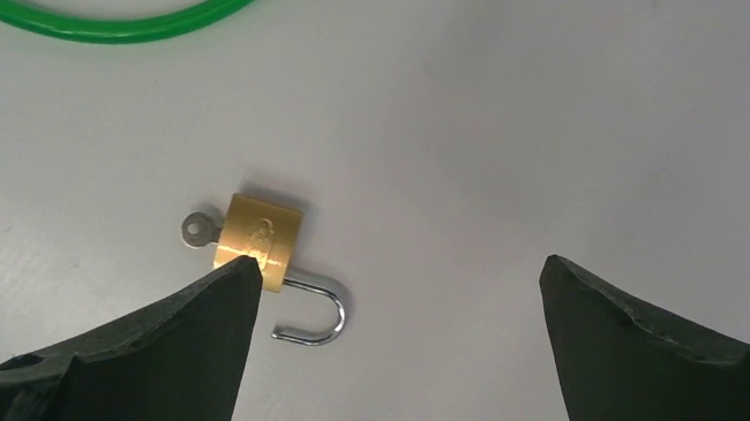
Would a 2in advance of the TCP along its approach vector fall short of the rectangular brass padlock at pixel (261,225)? yes
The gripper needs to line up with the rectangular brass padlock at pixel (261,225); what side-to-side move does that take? left 0.08m
